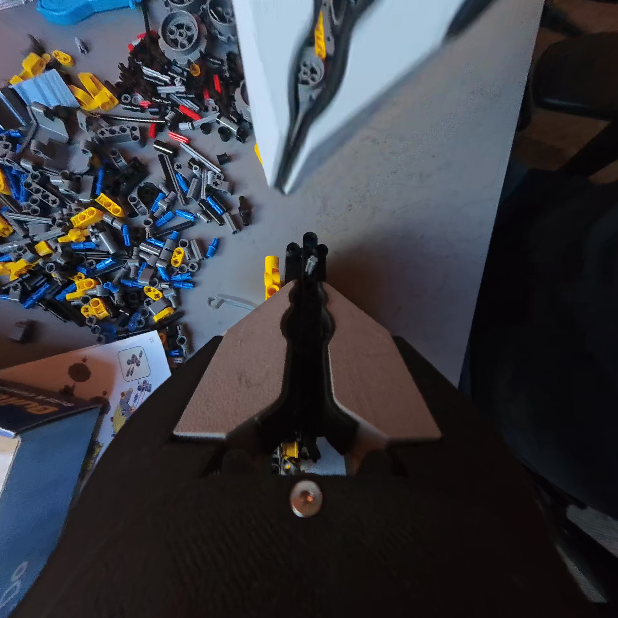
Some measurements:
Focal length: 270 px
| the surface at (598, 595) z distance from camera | 790 mm |
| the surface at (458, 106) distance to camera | 237 mm |
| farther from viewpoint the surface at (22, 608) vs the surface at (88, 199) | the surface at (88, 199) |
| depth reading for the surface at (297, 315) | 128 mm |
